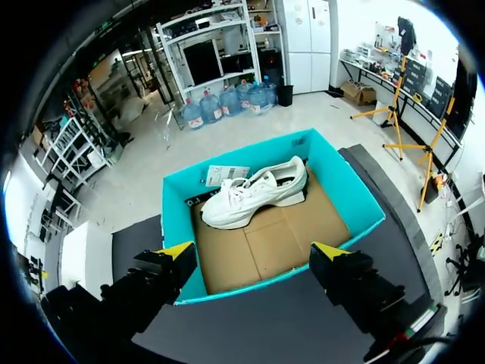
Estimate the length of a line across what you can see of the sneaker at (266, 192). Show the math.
Actual size ≈ 27.7 cm
Opposite edges: (202, 214), (307, 178)
Size in the image = √((307 - 202)² + (214 - 178)²) = 111 px
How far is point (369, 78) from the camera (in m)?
1.836
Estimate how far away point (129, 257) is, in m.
0.390
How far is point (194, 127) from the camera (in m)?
2.110
